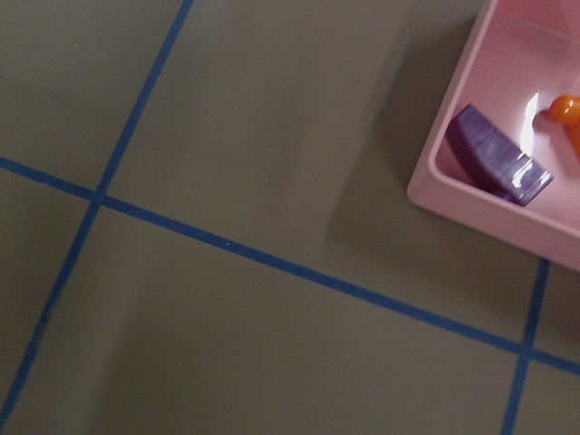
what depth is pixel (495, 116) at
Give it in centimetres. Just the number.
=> 37.7
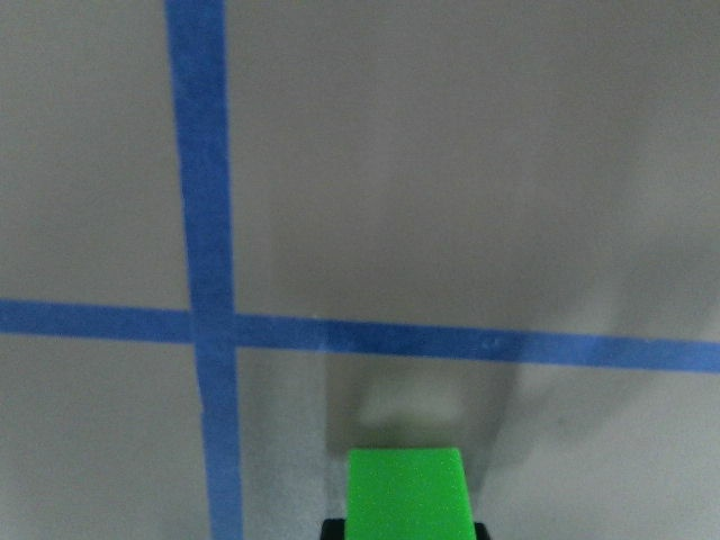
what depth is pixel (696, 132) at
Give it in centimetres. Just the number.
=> 10.3
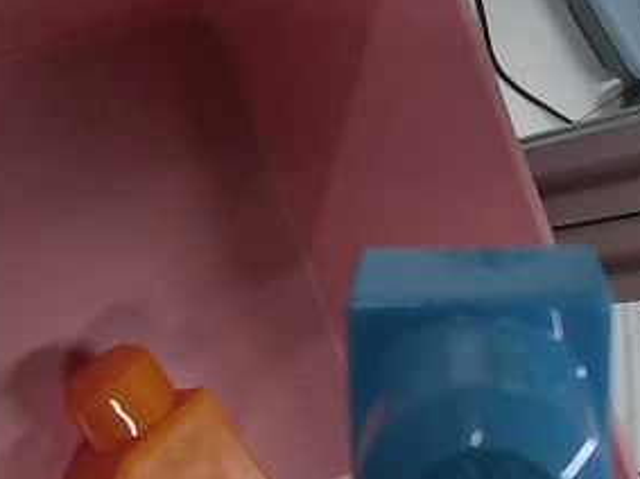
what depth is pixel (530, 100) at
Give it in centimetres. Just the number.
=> 61.8
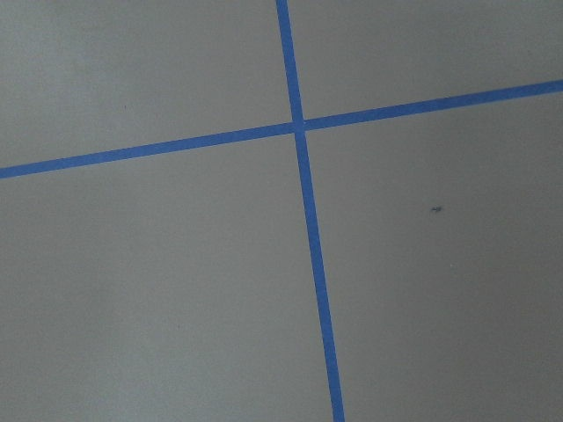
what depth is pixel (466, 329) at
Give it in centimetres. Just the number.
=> 35.3
